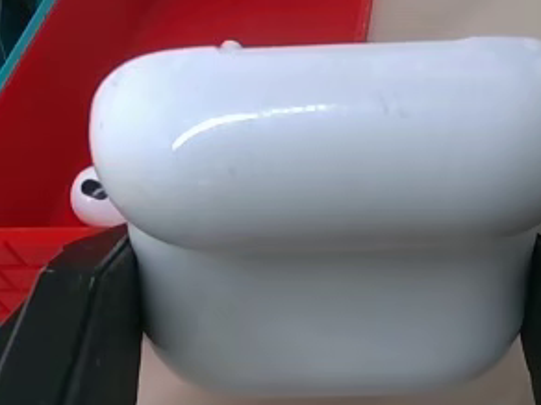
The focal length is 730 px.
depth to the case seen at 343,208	7.1 centimeters.
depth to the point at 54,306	7.4 centimeters.
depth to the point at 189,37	21.0 centimeters.
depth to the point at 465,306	8.3 centimeters.
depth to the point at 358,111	6.9 centimeters.
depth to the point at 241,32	20.6 centimeters.
